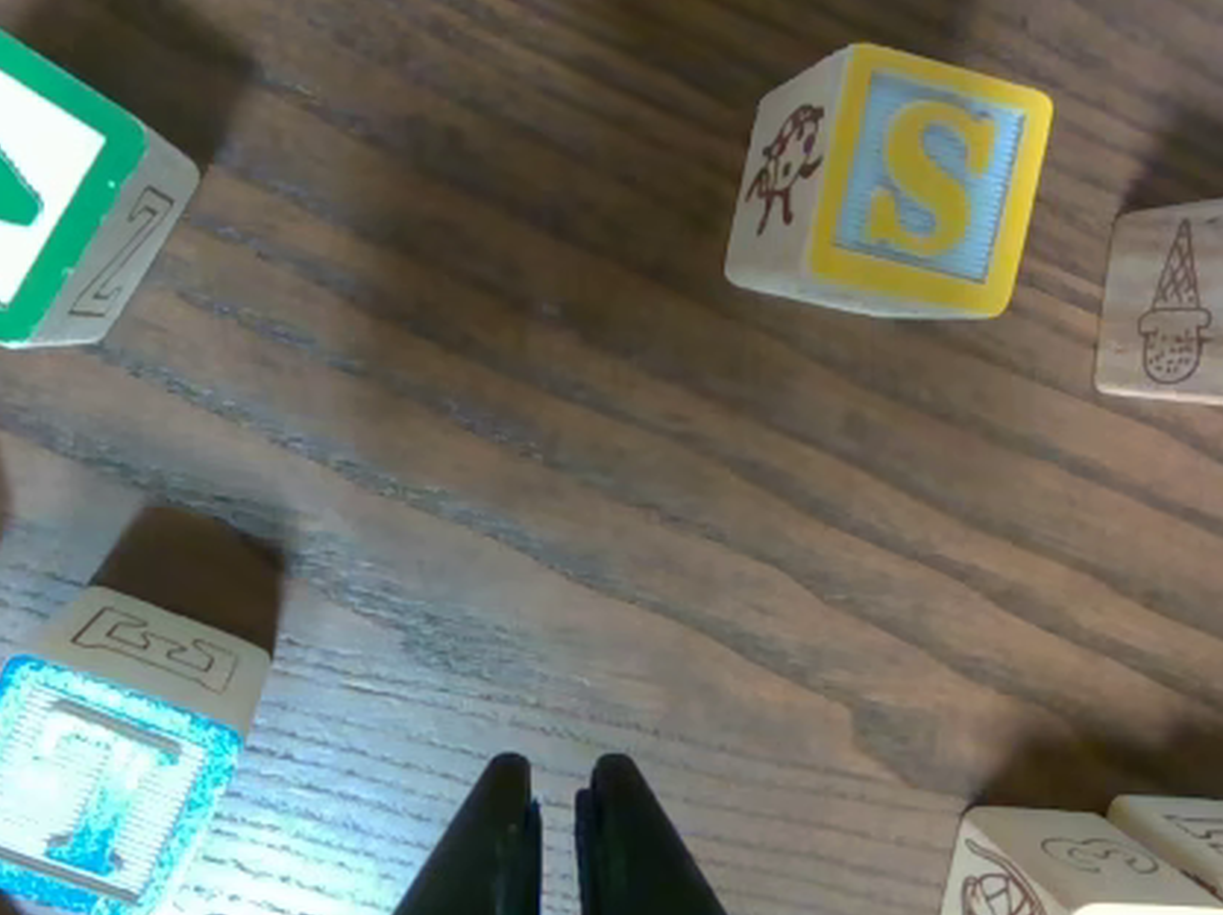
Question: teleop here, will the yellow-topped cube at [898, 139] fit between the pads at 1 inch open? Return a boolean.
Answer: false

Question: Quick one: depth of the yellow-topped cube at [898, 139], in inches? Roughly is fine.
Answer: 5

